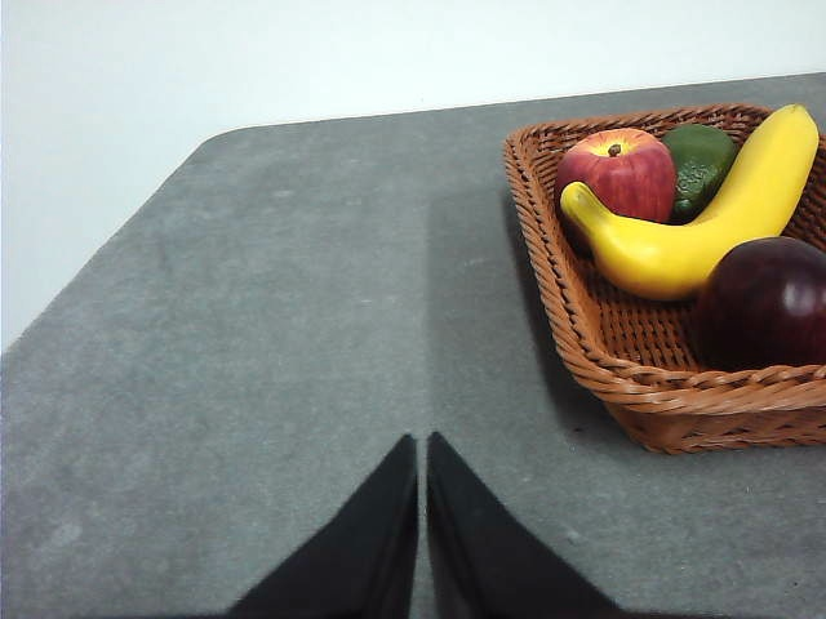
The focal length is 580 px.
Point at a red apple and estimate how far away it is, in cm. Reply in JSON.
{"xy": [626, 167], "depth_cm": 32.6}
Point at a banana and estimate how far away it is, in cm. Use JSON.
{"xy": [654, 261], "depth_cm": 29.1}
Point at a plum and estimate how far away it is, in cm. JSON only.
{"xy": [762, 302], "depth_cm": 24.3}
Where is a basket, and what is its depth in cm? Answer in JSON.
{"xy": [624, 344], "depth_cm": 29.9}
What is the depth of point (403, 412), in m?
0.290
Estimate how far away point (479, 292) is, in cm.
37.0
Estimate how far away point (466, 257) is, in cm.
40.6
